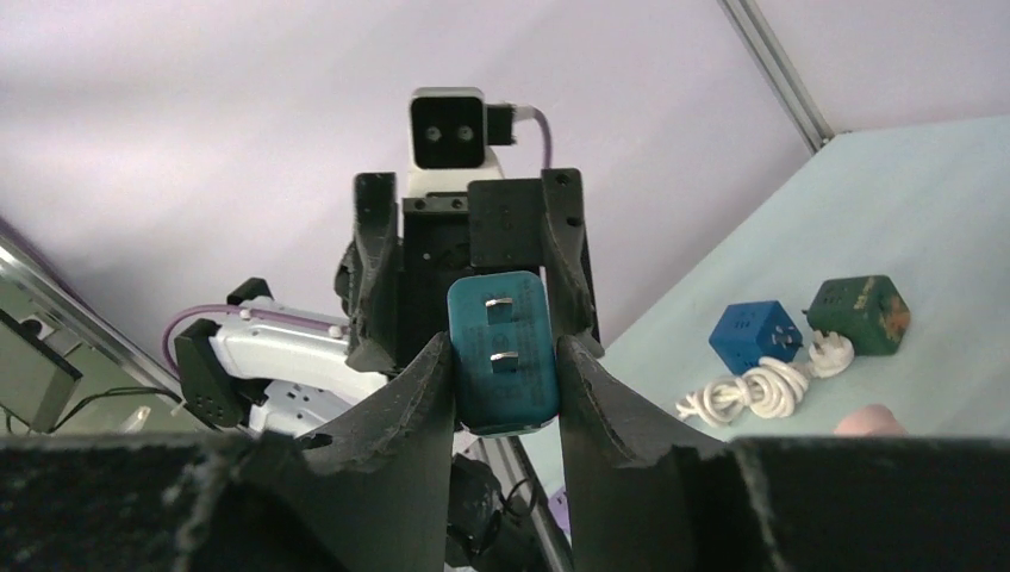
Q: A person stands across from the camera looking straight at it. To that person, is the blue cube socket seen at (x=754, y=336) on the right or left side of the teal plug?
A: left
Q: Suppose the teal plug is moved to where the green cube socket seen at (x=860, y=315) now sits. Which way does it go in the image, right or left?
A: right
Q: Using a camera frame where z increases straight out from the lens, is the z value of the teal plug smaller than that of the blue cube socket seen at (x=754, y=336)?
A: yes
